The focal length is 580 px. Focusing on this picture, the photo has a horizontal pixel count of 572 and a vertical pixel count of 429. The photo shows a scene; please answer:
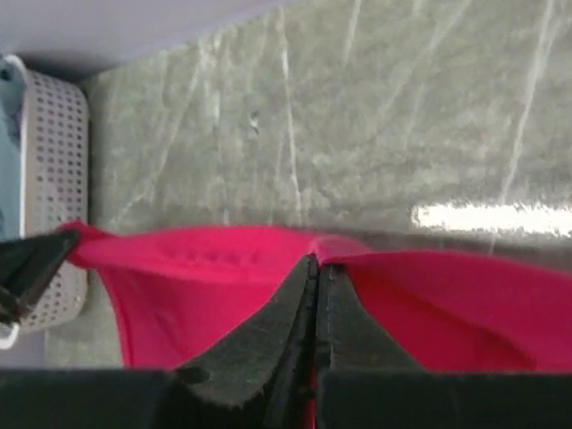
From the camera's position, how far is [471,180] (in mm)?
327

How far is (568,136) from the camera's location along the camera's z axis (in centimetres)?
28.2

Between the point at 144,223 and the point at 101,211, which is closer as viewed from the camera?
the point at 144,223

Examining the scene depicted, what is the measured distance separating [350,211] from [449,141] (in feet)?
0.307

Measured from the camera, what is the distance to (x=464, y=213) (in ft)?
1.084

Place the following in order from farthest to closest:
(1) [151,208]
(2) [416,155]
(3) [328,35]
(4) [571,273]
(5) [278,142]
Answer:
(1) [151,208] > (5) [278,142] > (3) [328,35] > (2) [416,155] > (4) [571,273]

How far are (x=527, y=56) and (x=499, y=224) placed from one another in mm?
94

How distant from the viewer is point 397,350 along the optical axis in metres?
0.086

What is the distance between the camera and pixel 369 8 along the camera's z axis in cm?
38.9

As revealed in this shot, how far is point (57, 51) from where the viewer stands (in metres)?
0.687

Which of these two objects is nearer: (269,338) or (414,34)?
(269,338)

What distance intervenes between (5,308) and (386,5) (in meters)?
0.403

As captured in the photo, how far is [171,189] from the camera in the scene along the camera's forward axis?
596mm

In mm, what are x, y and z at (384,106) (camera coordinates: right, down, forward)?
(66, -72, 378)

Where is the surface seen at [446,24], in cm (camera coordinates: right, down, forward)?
(9.8, -11.6, 34.0)

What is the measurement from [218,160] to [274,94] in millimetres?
93

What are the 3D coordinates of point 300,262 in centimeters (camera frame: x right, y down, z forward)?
(0.4, 1.1, 13.7)

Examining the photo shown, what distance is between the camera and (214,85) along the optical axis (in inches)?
21.12

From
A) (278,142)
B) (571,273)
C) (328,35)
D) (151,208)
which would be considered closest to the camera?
(571,273)

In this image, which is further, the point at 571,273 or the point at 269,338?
the point at 571,273

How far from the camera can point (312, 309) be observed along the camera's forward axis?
107mm

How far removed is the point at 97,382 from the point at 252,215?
0.455m

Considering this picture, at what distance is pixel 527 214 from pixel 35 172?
57.1cm
